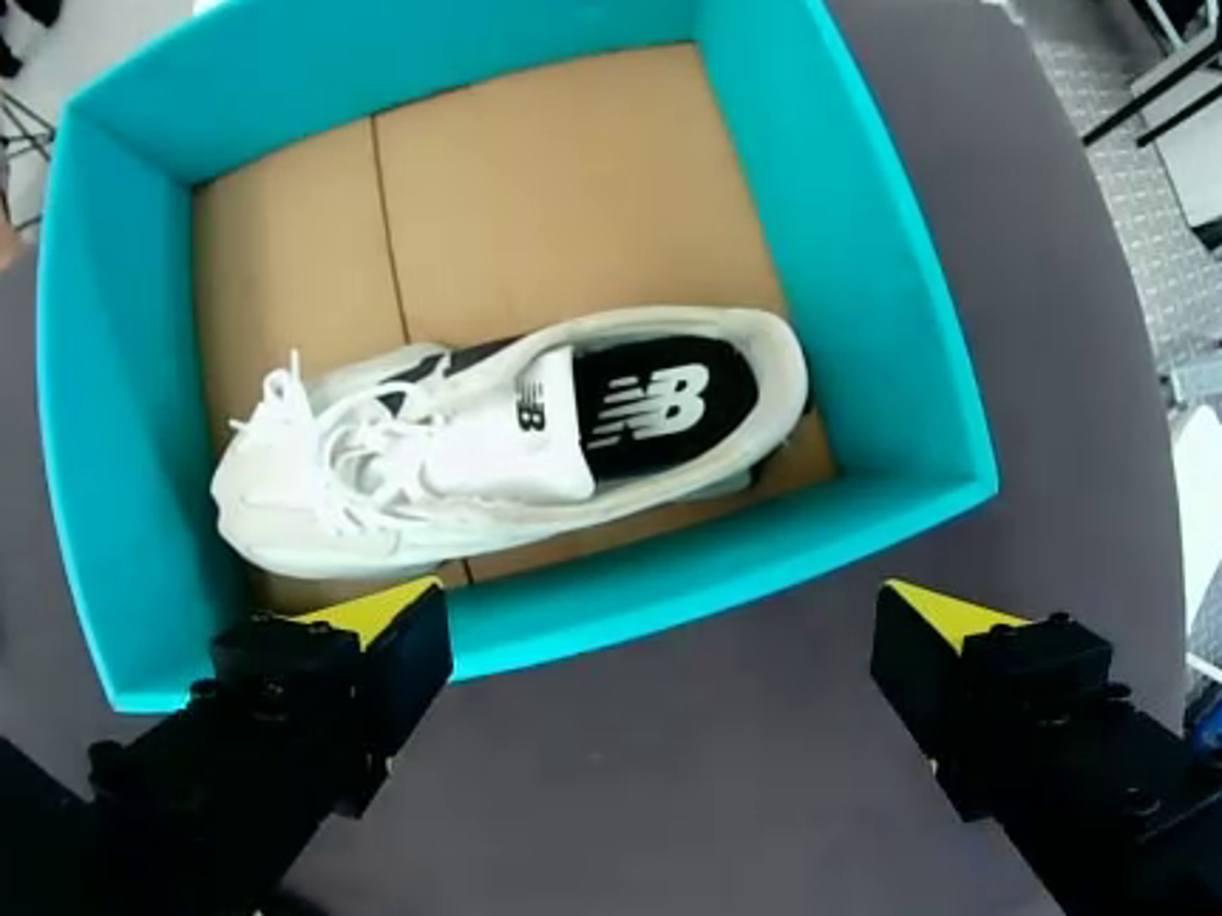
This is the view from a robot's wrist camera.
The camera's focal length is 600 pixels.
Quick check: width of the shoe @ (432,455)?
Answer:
7.3 centimetres
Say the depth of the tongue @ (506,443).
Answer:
20.3 centimetres
